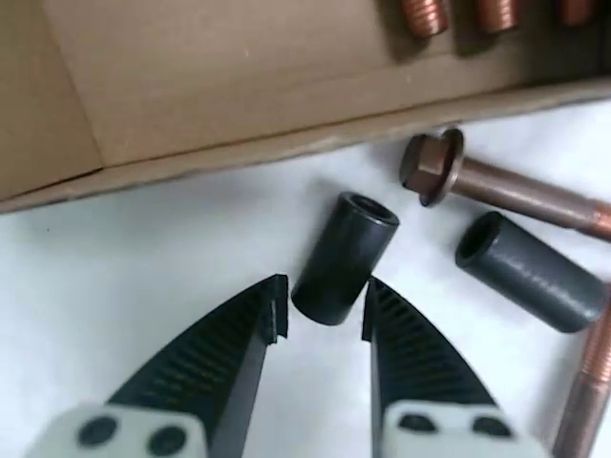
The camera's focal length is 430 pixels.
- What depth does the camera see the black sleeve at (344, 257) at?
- 0.12 m
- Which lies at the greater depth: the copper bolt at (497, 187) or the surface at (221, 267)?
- the surface at (221, 267)
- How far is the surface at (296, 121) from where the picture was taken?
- 0.12 m
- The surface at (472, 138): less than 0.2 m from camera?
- yep
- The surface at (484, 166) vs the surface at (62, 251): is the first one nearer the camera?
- yep
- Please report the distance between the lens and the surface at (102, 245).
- 0.14 m
